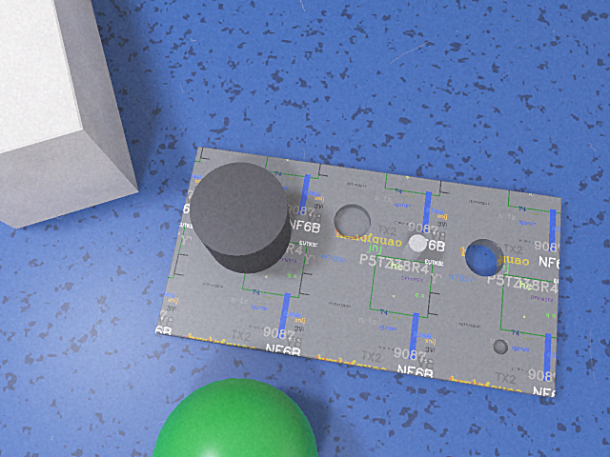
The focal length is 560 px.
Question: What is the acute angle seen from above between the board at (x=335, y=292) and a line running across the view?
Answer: about 9 deg

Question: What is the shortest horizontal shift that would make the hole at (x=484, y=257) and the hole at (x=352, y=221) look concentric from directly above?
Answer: about 0.066 metres

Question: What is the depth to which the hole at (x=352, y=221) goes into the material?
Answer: about 0.006 metres

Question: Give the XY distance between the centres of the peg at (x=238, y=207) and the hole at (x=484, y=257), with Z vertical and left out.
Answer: about 0.116 metres

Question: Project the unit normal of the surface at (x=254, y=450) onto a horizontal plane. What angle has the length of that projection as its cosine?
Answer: about 67 deg

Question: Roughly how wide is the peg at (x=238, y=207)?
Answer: about 0.042 metres

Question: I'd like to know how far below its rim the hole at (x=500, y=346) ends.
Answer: about 0.004 metres

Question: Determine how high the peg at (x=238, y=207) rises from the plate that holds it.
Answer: about 0.038 metres

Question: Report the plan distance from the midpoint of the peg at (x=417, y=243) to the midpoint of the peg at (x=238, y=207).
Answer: about 0.080 metres

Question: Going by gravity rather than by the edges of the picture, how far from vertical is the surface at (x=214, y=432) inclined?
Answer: about 67 deg

